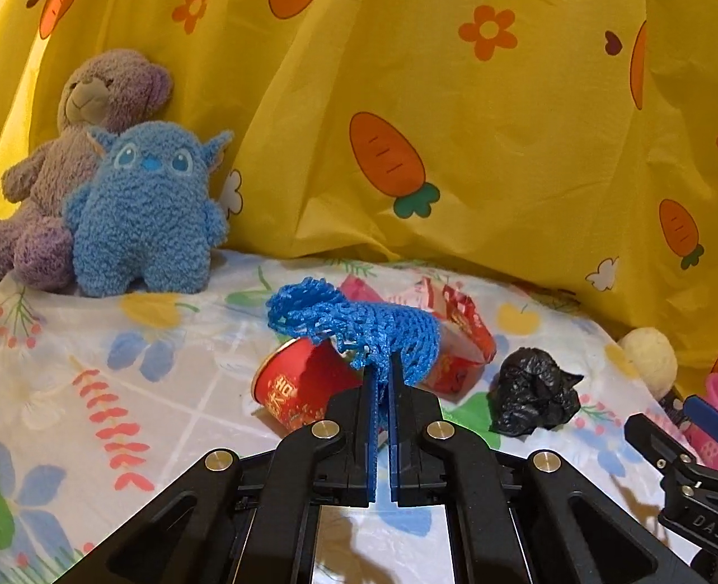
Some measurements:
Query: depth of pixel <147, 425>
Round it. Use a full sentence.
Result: Looking through the camera, pixel <147, 425> is about 0.20 meters away.
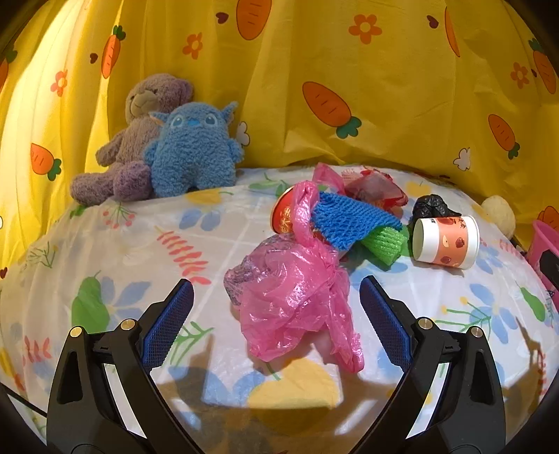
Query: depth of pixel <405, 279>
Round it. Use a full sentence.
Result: Looking through the camera, pixel <405, 279> is about 0.20 meters away.
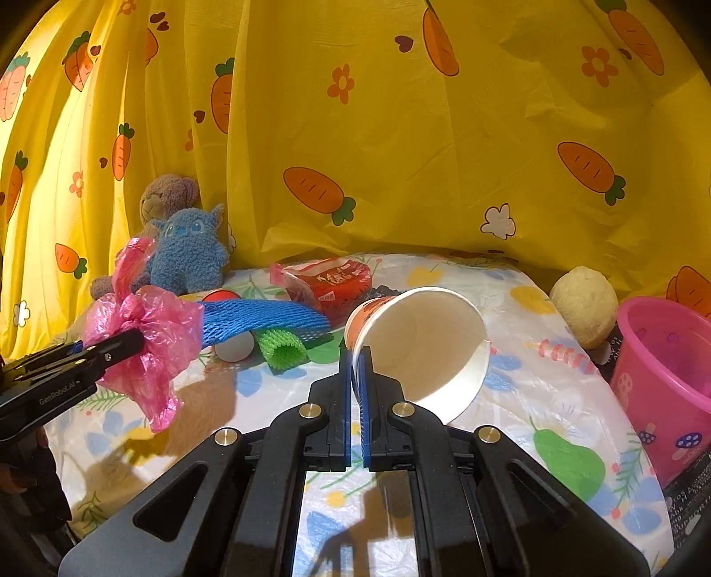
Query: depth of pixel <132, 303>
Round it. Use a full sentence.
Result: Looking through the camera, pixel <132, 303> is about 0.15 meters away.
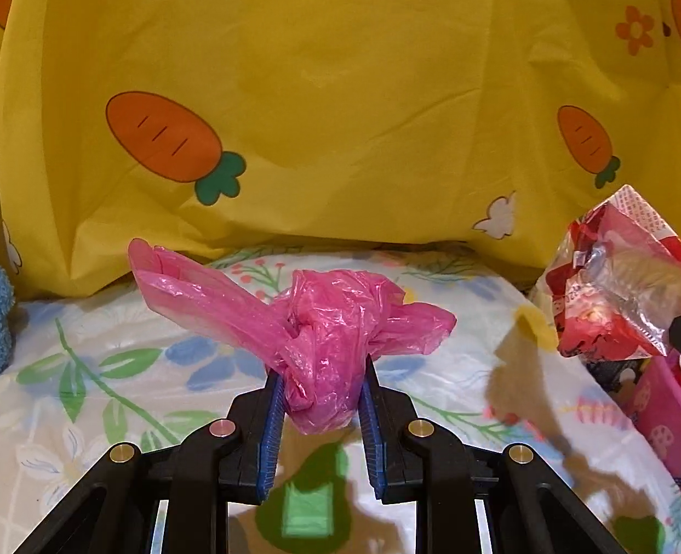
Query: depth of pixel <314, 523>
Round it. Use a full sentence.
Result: Looking through the camera, pixel <314, 523> is about 0.16 meters away.
